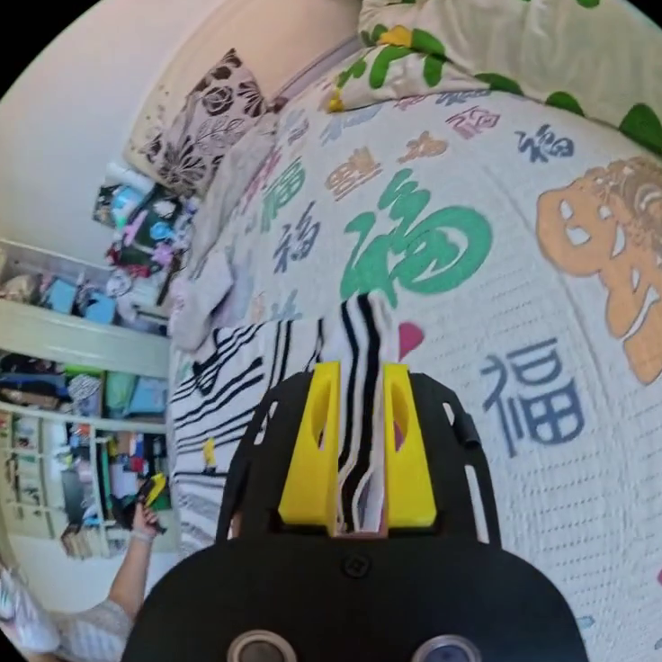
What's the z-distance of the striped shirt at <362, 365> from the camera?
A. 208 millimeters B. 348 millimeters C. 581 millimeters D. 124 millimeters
A
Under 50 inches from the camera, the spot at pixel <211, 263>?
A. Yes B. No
A
